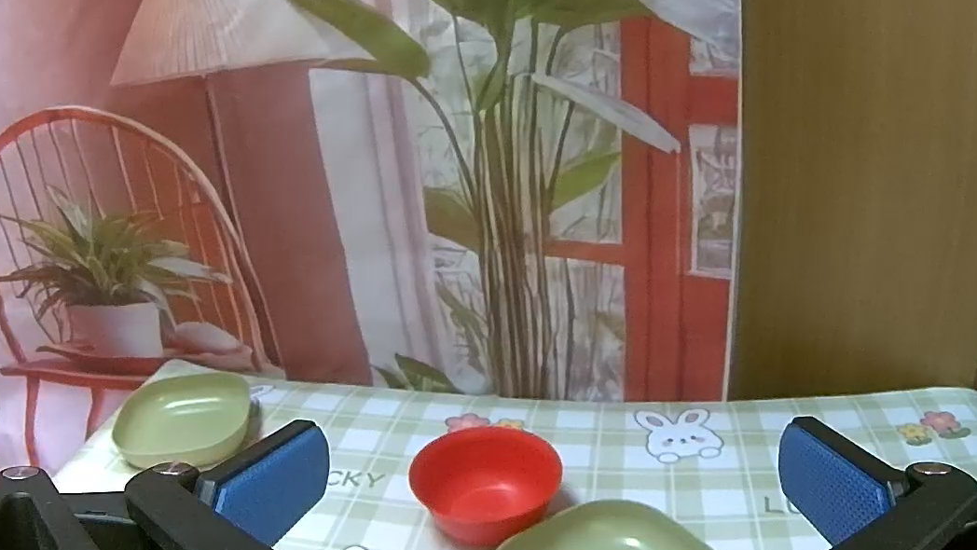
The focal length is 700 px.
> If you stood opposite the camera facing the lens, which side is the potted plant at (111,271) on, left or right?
right
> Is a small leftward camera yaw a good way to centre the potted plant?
yes
